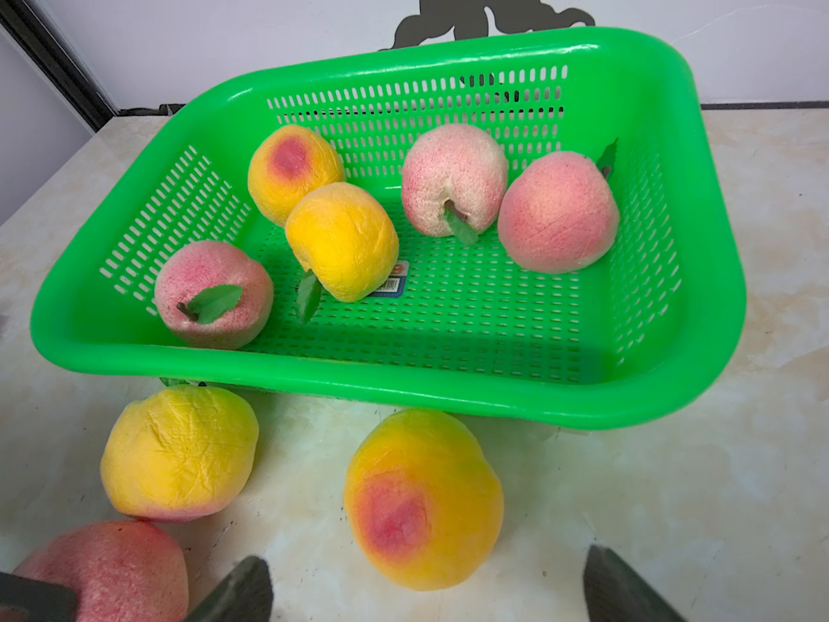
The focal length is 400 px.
To keep the red-spotted peach at [421, 489] from colliding with the pink peach at [561, 211], which sideways direction in the image should it not be moved, right or left?
=> Right.
If you cropped rows off the top of the photo one at a time, which of the pink peach at [561, 211] or the red-spotted peach at [421, 489] would disappear first?
=> The pink peach.
If the robot was trying to centre the green basket at [597, 348], did its aim overshoot to the right?
=> No.
Which side of the pink peach at [561, 211] is its far side from the gripper, right or left, as the camera sees it?
=> Right.
